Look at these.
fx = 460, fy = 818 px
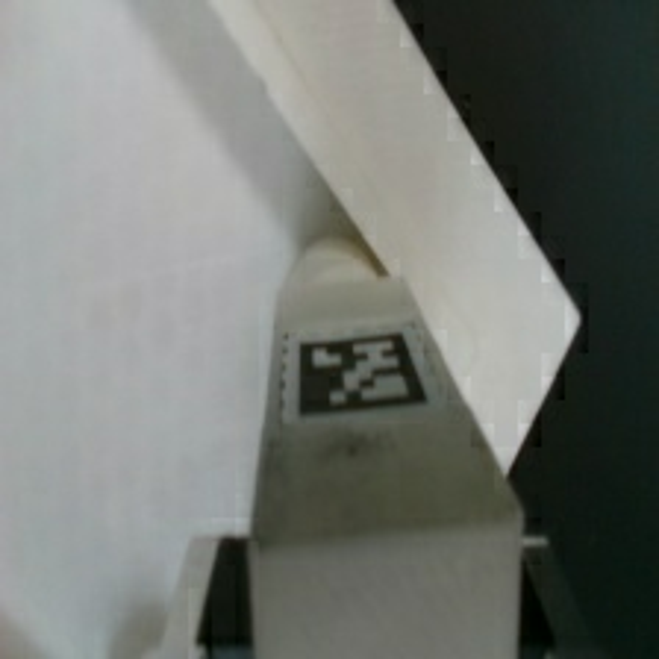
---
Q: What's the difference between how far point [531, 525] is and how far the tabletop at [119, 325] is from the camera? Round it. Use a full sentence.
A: How much farther point [531, 525] is than the tabletop at [119, 325] from the camera: 3 cm.
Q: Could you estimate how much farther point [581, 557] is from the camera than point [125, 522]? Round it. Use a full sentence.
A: Depth-wise, point [581, 557] exceeds point [125, 522] by 2 cm.
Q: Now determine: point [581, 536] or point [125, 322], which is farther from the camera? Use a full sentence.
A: Of point [581, 536] and point [125, 322], the camera is farther from point [581, 536].
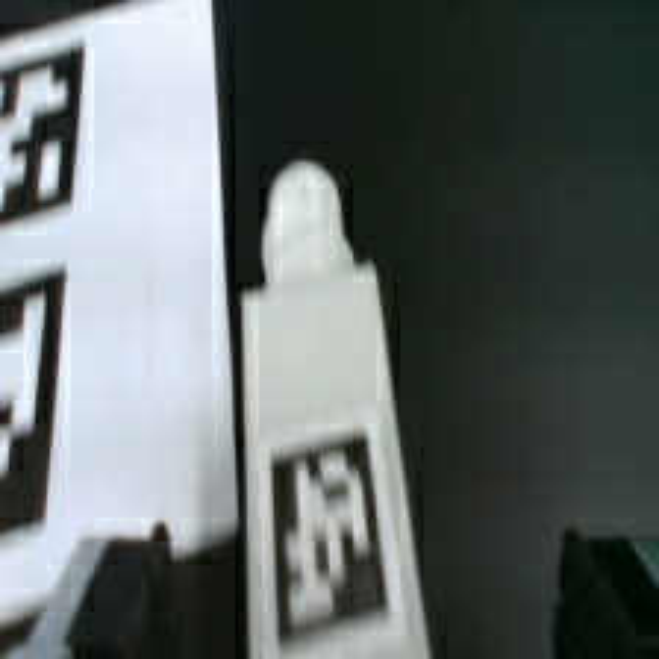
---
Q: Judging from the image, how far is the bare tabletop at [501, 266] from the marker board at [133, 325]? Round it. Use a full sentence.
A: The bare tabletop at [501, 266] and the marker board at [133, 325] sit about 11 cm from each other.
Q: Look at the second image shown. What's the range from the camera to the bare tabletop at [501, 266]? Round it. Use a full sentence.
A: The bare tabletop at [501, 266] is at a depth of 14 cm.
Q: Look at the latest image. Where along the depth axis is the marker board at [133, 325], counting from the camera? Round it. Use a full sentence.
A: Along the camera's viewing axis, the marker board at [133, 325] is 14 cm out.
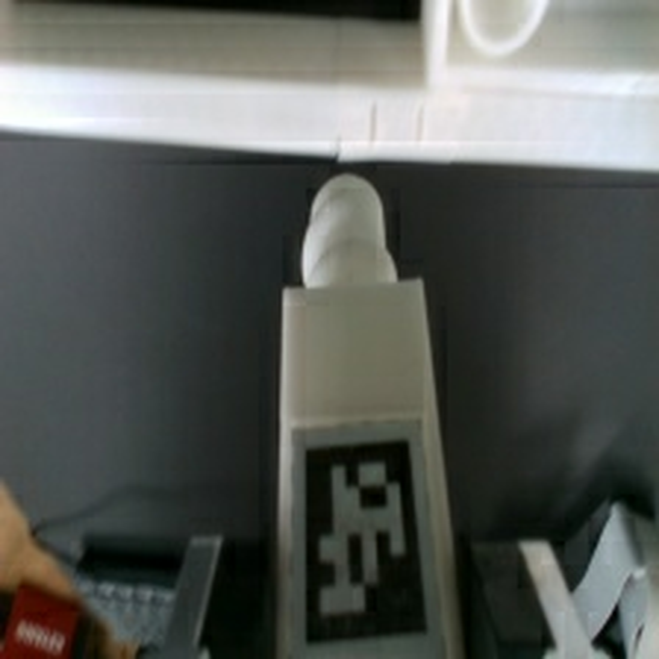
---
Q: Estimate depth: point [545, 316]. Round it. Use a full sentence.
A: The camera is separated from point [545, 316] by 29 cm.
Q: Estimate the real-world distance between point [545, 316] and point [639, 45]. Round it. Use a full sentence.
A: The estimated distance from point [639, 45] to point [545, 316] is 12 cm.
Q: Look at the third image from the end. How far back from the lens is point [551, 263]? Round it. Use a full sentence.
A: Point [551, 263] has a depth from the camera of 15 cm.
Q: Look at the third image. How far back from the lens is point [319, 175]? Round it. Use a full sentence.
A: The camera's distance to point [319, 175] comes out to 25 cm.
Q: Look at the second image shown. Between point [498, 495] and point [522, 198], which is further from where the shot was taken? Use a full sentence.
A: Between point [522, 198] and point [498, 495], the object deeper in the scene is point [522, 198].
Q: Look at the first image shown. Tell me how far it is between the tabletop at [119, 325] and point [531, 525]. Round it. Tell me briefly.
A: Straight-line distance, the tabletop at [119, 325] to point [531, 525]: 14 cm.
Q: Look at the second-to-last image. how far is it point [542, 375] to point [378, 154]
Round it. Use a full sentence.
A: Measured point to point, point [542, 375] and point [378, 154] are 7 cm apart.
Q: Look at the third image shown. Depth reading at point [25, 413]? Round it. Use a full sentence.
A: The depth at point [25, 413] is 38 cm.
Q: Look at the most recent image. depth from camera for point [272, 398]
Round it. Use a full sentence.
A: The depth at point [272, 398] is 35 cm.
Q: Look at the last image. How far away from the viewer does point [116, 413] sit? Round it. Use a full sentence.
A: From the look of it, point [116, 413] is 37 cm from the camera.
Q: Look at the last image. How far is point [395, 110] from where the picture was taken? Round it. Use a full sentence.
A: Point [395, 110] is at a depth of 20 cm.
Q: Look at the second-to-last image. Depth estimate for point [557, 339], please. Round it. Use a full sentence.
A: The estimated depth of point [557, 339] from the camera is 13 cm.
